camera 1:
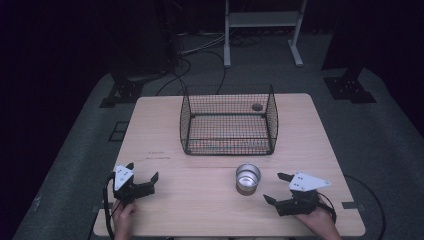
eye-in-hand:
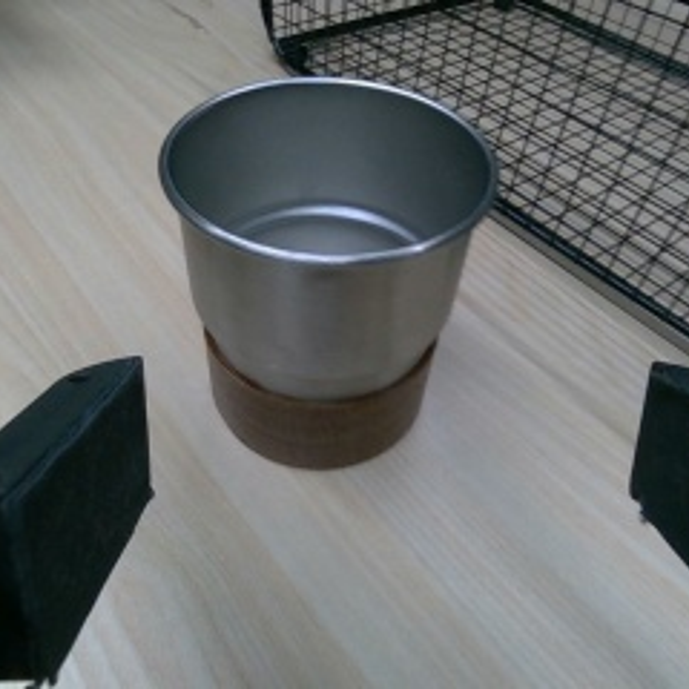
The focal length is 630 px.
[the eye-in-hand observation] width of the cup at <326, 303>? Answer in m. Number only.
0.064
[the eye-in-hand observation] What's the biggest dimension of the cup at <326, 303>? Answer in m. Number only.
0.104
